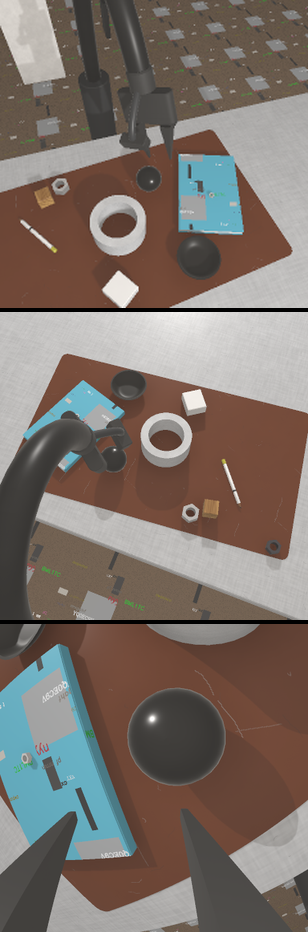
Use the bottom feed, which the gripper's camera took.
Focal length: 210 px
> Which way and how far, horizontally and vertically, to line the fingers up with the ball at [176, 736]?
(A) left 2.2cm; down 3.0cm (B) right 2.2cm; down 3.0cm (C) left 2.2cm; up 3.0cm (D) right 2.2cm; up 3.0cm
(D) right 2.2cm; up 3.0cm
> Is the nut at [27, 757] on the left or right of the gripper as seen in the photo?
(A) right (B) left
(B) left
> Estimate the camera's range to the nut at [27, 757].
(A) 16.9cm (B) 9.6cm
(A) 16.9cm
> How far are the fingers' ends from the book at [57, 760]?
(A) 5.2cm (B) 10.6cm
(B) 10.6cm
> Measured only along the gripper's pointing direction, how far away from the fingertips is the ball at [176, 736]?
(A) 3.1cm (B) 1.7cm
(B) 1.7cm
